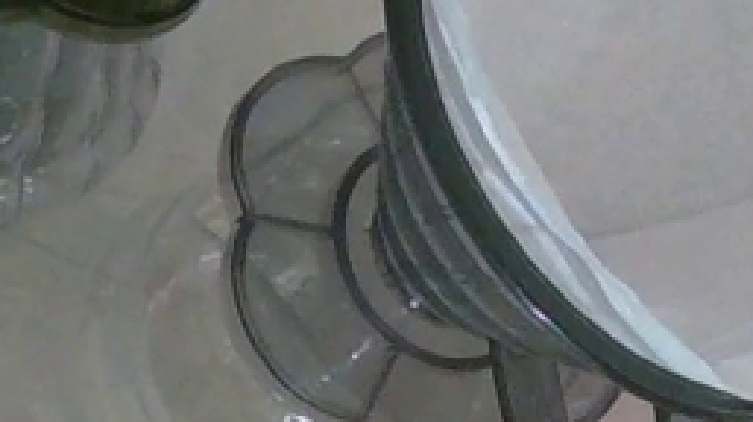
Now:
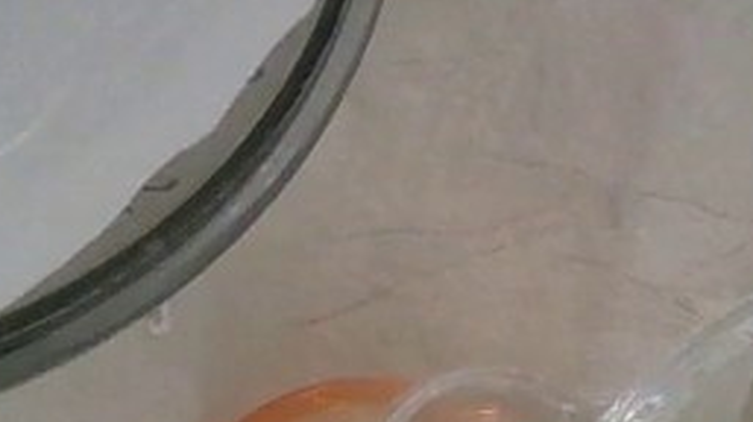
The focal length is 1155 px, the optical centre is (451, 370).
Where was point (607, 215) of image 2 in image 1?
out of view
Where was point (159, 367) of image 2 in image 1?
out of view
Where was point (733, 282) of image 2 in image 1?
out of view
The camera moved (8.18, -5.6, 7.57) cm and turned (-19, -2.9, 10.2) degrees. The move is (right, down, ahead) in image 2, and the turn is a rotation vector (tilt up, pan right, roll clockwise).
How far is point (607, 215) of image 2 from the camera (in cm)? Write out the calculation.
Same point in image 1: out of view, so can't triangulate
Depth ~ 31.3 cm
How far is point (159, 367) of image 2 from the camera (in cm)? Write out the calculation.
Same point in image 1: out of view, so can't triangulate
Depth ~ 25.5 cm
